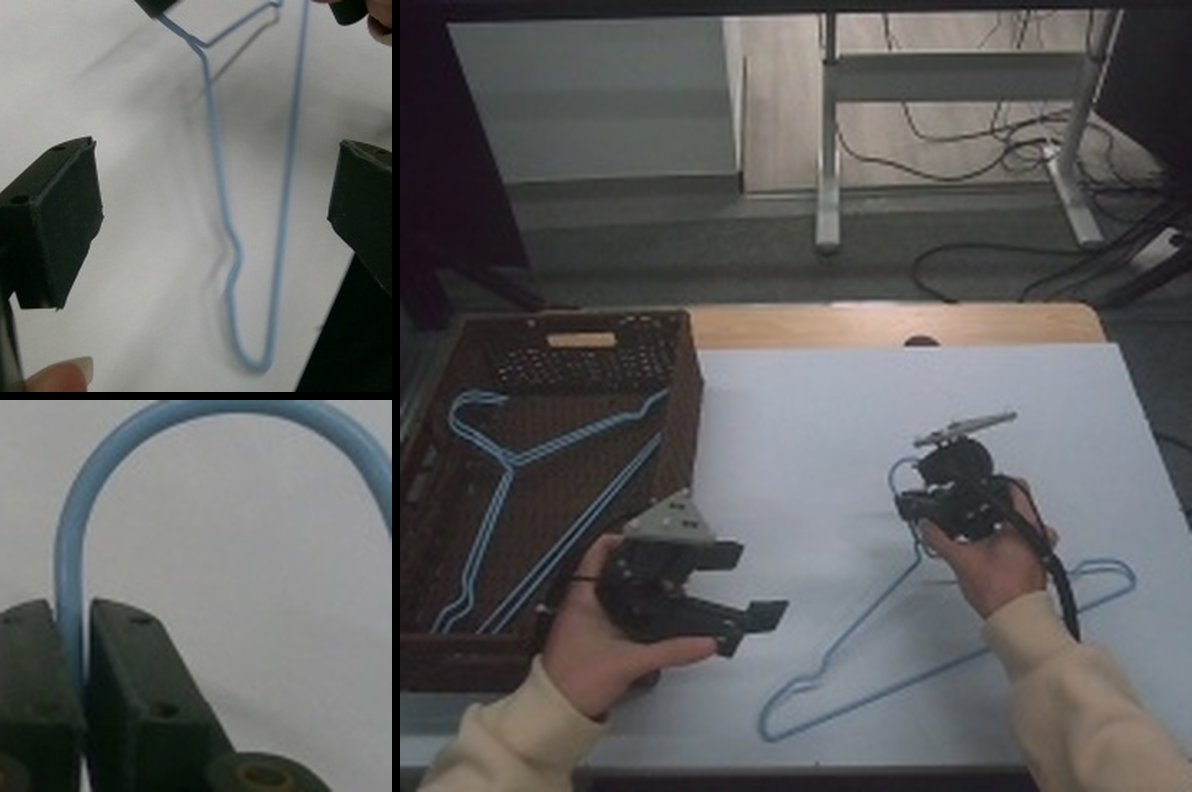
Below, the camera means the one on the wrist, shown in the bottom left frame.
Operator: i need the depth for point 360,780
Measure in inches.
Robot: 6.5 inches
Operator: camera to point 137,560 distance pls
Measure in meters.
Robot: 0.181 meters
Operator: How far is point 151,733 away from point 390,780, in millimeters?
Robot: 105 millimeters
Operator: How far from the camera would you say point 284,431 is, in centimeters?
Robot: 19.9 centimeters
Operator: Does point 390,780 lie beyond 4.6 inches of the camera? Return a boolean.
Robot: True
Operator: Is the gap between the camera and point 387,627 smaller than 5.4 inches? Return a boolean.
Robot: False
